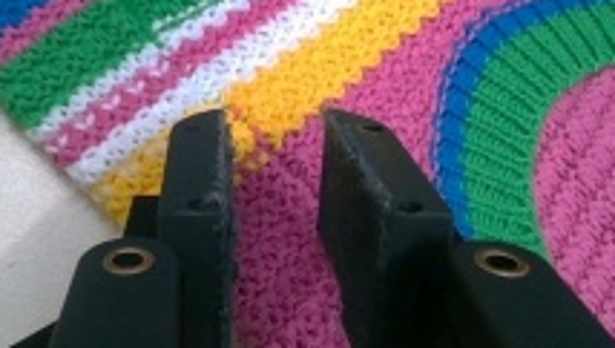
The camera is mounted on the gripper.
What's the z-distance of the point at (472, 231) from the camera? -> It's about 4 in away.
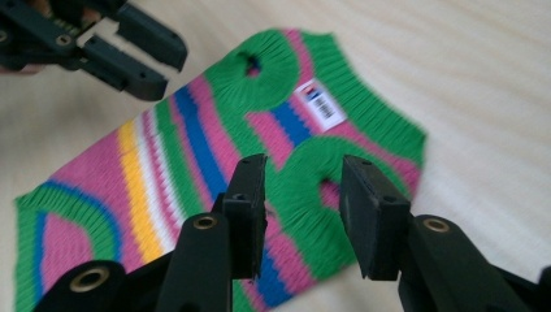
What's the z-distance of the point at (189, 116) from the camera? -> It's about 8 in away.
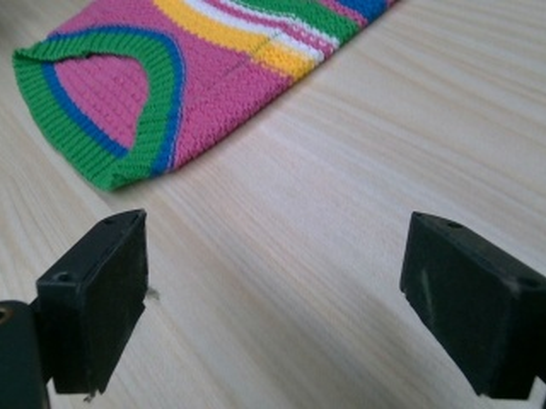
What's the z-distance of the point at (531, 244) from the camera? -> It's about 5 in away.
